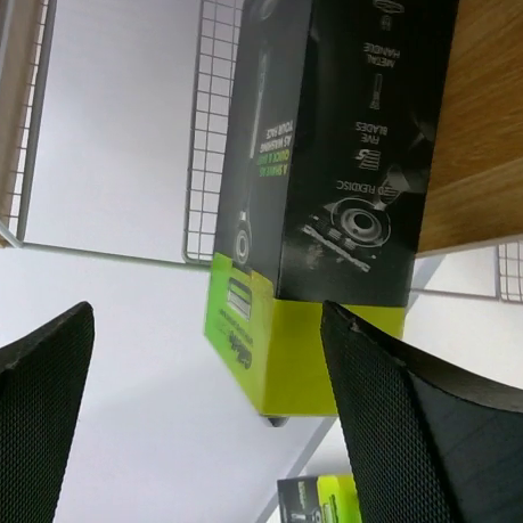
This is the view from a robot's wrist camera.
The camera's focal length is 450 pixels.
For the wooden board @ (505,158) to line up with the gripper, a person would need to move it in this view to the left.
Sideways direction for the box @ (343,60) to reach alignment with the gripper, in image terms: left.
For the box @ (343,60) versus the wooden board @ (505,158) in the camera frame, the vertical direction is up.
